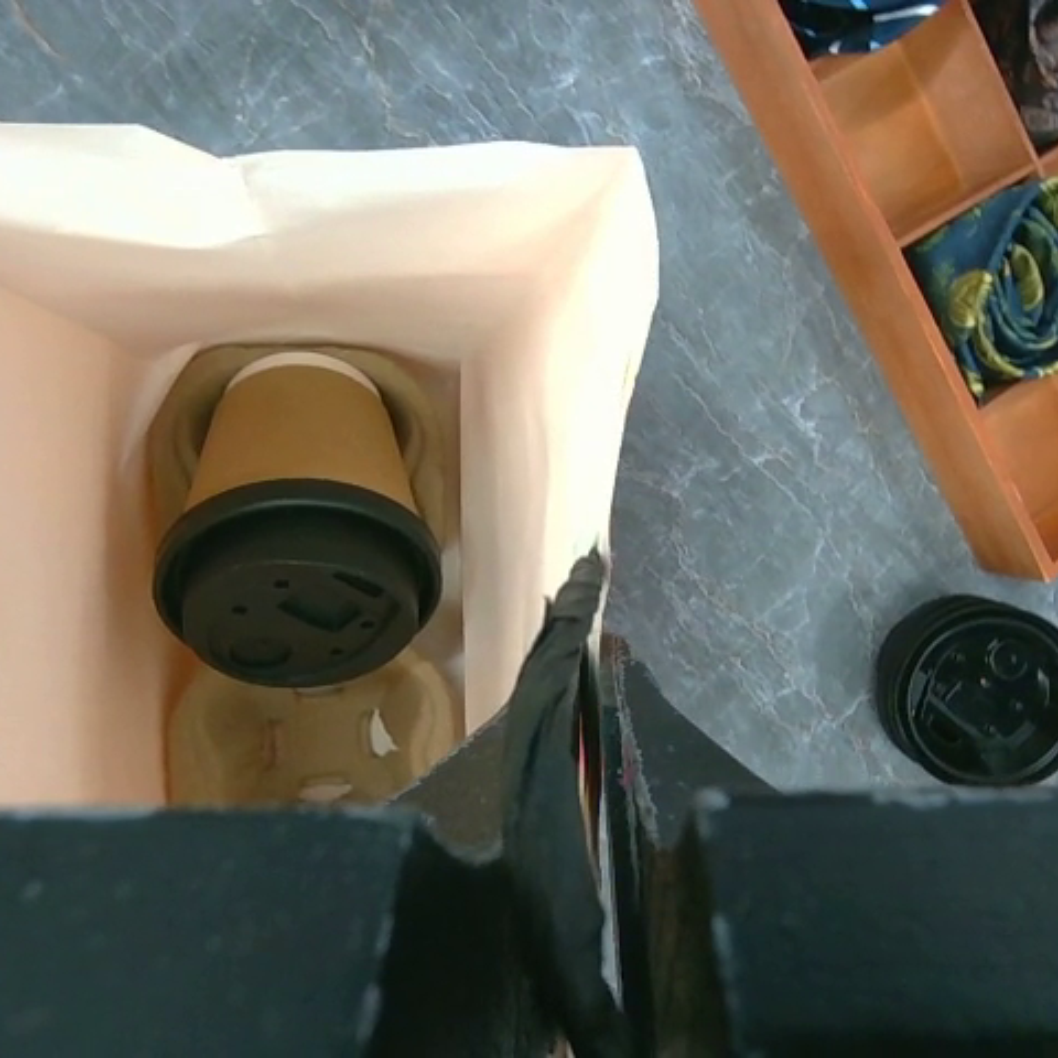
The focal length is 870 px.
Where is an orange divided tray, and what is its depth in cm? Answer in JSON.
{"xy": [887, 142], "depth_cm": 42.0}
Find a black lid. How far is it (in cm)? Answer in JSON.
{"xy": [981, 682], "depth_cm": 41.3}
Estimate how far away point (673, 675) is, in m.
0.415
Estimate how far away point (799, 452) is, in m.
0.423
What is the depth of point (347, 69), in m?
0.362
